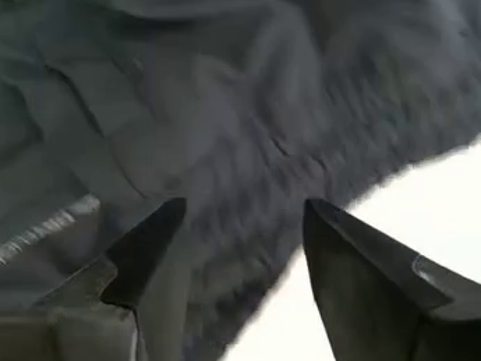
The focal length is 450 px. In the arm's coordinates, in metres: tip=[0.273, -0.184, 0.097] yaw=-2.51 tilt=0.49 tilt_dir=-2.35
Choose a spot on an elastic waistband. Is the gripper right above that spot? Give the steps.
Elastic waistband: pixel (354, 124)
Going straight down, the gripper lands at: (134, 142)
Offset right in the image ≈ 0.103 m
Offset up in the image ≈ -0.001 m
Image right, in the arm's axes = (cos(yaw), sin(yaw)) = (cos(-2.51), sin(-2.51)) = (-0.807, -0.590)
Image up, in the arm's axes = (-sin(yaw), cos(yaw)) = (0.590, -0.807)
Move = offset right * image right + offset up * image up = 0.103 * (-0.807, -0.590) + (-0.001) * (0.590, -0.807) = (-0.084, -0.060) m
Target = tip + move = (0.273, -0.184) + (-0.084, -0.060) = (0.189, -0.244) m
Length of the move = sqrt((-0.084)^2 + (-0.060)^2) = 0.103 m
Lined up (within 0.02 m)? 0.103 >= 0.02, so no
